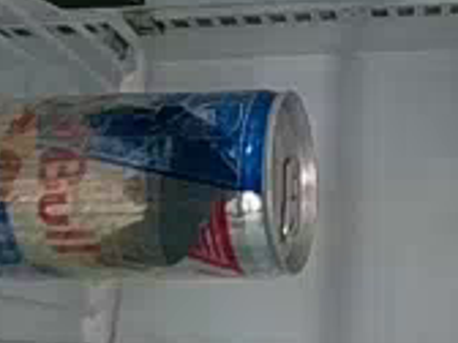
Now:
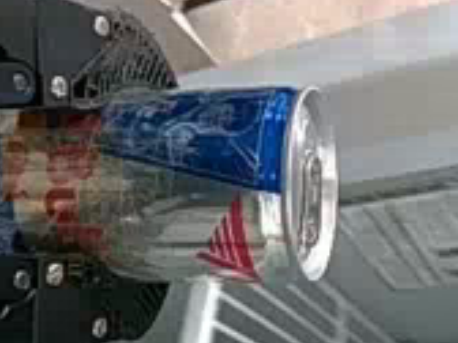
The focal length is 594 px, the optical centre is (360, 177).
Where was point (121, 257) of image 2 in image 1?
moved
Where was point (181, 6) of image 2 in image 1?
out of view
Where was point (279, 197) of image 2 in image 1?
moved
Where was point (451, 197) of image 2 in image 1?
out of view
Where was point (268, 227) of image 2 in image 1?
moved
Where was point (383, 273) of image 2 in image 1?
out of view
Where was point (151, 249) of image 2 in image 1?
moved
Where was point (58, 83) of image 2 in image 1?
moved
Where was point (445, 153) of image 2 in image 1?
out of view
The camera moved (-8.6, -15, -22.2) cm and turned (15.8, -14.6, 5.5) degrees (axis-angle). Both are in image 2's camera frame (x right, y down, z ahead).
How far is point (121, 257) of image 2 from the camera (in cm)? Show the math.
In image 1: it moved, so can't triangulate
Estimated depth ≈ 14.1 cm
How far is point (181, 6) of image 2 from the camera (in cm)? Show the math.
In image 1: out of view, so can't triangulate
Estimated depth ≈ 126.3 cm
